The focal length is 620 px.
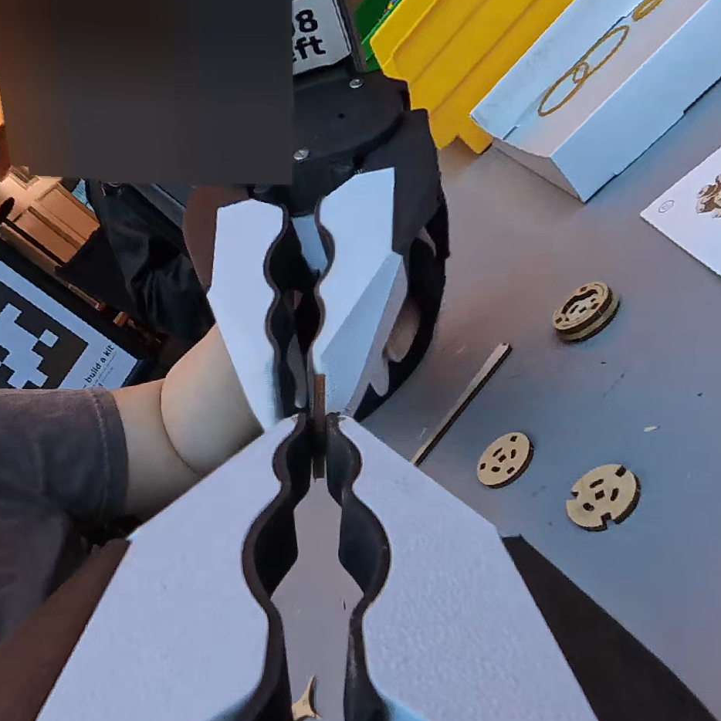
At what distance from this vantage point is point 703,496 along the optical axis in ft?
0.602

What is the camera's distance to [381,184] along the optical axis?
219 millimetres

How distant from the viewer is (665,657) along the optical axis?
6.16 inches

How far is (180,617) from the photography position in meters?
0.075

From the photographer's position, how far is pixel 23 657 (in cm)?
6.8

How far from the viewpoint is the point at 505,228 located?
416 millimetres
